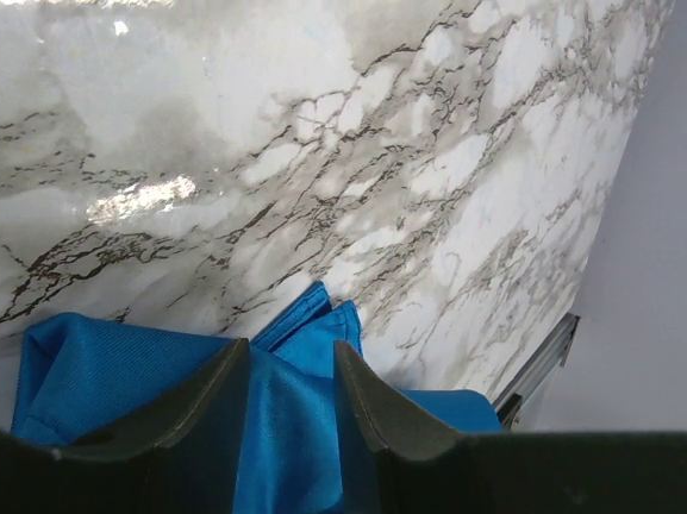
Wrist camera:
you're the gripper. is the bright blue soft cloth napkin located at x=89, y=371 less than 4.4 centimeters from your fingertips? (yes/no)
no
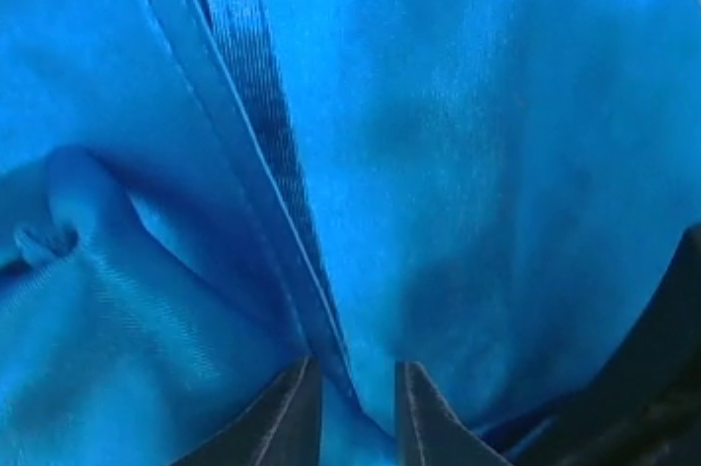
you're the gripper. is the blue napkin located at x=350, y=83 less than 4 centimeters from your fingertips? (yes/no)
no
